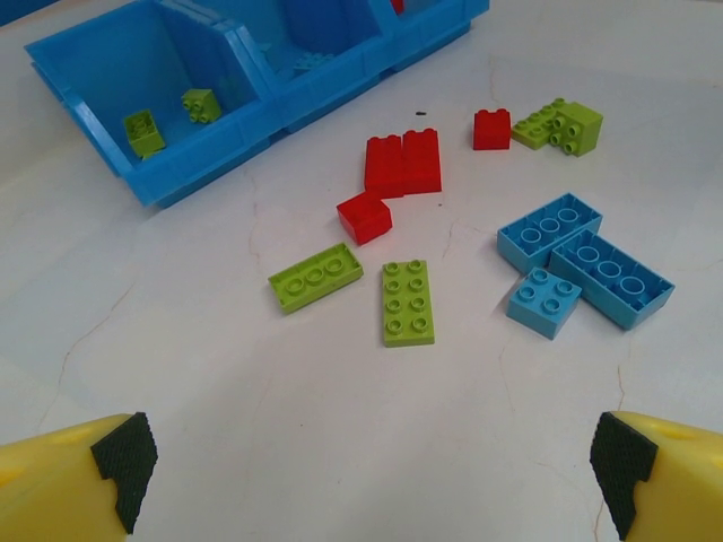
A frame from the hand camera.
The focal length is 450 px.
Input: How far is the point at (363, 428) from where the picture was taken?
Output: 25.5 centimetres
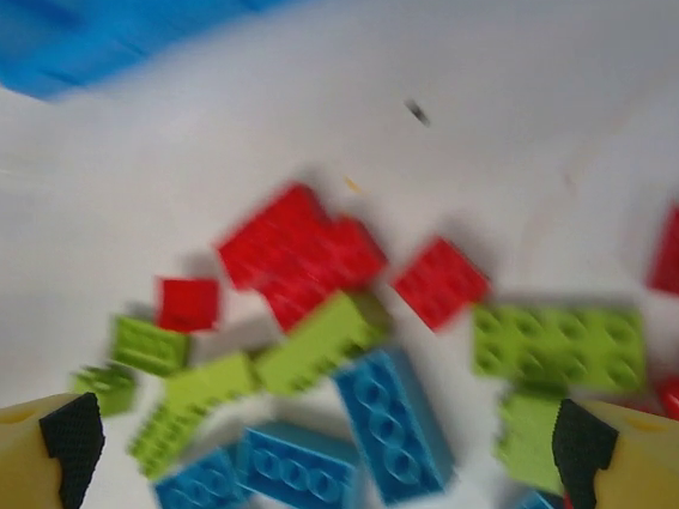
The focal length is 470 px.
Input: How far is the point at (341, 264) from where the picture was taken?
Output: 22.8 centimetres
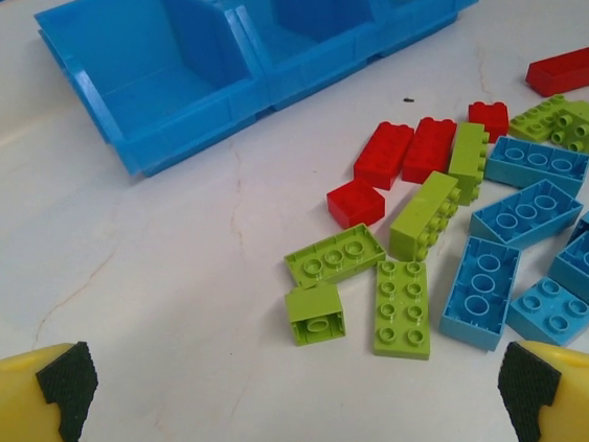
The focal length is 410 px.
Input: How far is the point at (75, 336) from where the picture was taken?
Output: 28.5 centimetres
